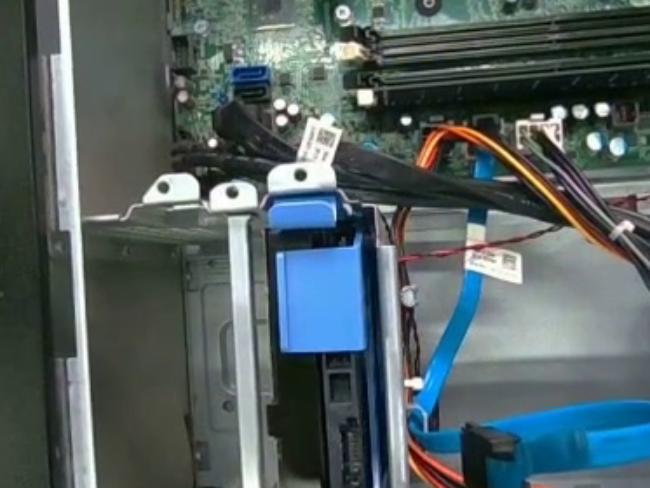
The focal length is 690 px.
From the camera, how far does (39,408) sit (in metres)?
0.16

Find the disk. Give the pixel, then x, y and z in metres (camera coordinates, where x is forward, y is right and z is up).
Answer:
(318, 279), at (0.175, -0.002, -0.009)

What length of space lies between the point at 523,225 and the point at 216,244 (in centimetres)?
14.2

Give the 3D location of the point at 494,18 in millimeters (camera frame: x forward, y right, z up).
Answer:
(311, 75, 100)

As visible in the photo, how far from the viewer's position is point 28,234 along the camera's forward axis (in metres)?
0.17

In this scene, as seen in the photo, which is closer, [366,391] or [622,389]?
[366,391]

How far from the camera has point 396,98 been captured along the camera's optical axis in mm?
299

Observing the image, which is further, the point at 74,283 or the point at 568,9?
the point at 568,9

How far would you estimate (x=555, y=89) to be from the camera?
0.975 feet

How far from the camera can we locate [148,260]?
0.28m

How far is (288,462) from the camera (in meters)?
0.18

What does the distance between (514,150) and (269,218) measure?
0.413 ft

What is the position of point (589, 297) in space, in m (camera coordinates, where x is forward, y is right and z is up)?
(0.321, 0.122, -0.025)

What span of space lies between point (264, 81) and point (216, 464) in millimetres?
182

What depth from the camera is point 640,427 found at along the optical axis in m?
0.18

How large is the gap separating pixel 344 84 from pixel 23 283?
178 mm

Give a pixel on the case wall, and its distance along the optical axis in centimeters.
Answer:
(0, 279), 16.6 centimeters

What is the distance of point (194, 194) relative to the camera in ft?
0.58

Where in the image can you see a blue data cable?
(574,436)
